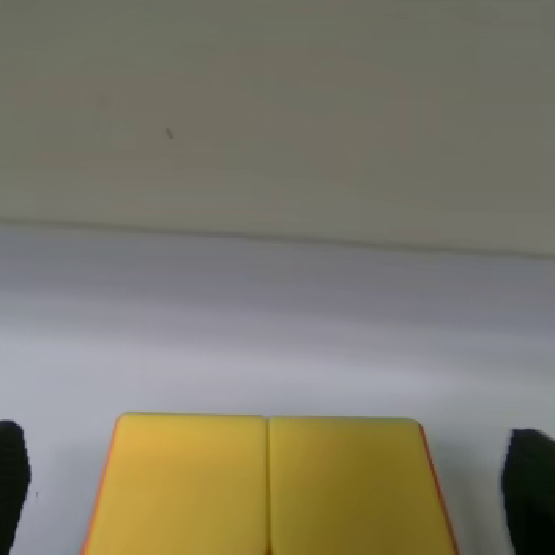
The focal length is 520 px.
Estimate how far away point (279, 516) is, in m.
0.080
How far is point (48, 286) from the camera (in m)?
0.200
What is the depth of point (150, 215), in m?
0.220
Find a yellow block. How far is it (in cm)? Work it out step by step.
Position in the image: (355, 497)
Edges: (270, 486), (437, 486)
Span in pixels = 437 - 270 = 167 px
True span ≈ 2.8 cm
Distance from the camera = focal length × true span / span in pixels = 520 × 2.8 / 167 = 8.7 cm
